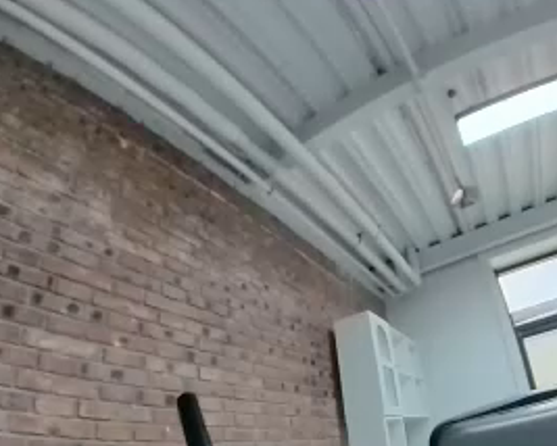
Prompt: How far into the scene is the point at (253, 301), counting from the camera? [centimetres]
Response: I'd estimate 154.3 cm.

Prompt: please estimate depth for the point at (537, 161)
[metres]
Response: Looks like 2.131 m.

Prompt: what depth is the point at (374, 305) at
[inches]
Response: Approximately 112.7 in.

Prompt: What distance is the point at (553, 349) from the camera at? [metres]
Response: That's 2.032 m.

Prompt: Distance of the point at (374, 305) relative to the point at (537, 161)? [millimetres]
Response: The distance is about 1888 mm.

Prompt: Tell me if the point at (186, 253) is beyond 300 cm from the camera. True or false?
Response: false

